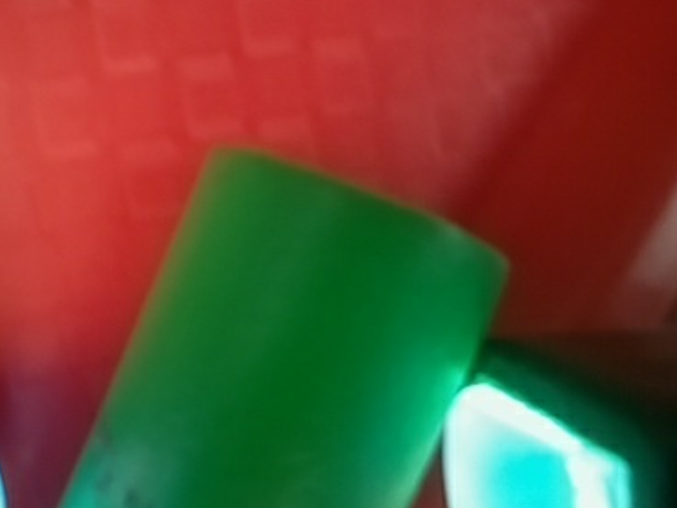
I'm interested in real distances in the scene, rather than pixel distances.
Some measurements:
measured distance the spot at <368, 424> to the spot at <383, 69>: 4.1 cm
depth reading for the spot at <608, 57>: 8.2 cm
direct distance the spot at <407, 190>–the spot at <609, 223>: 2.8 cm
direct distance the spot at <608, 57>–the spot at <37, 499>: 9.0 cm
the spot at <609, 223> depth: 8.4 cm
